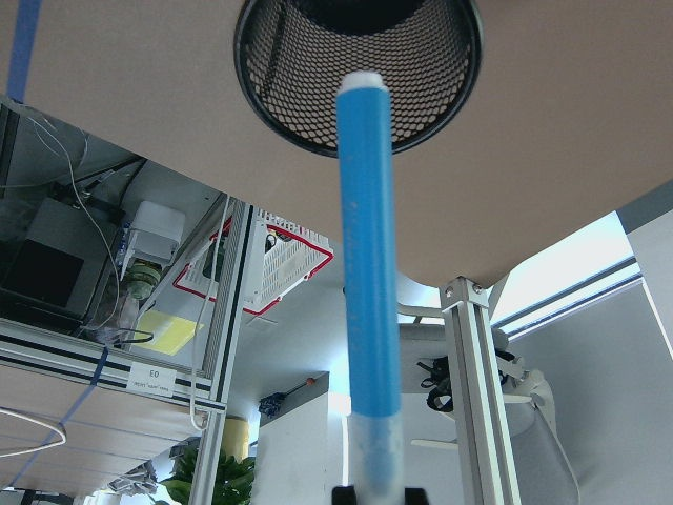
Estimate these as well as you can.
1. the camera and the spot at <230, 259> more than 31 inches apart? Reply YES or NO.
YES
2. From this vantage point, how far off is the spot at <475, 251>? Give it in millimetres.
Approximately 471 millimetres.
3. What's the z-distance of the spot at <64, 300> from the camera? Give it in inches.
Close to 51.8 inches.
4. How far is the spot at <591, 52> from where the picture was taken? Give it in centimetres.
It's about 29.4 centimetres away.
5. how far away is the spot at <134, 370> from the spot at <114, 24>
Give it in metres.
Somewhere around 0.752 metres.
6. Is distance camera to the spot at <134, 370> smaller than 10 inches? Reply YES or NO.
NO
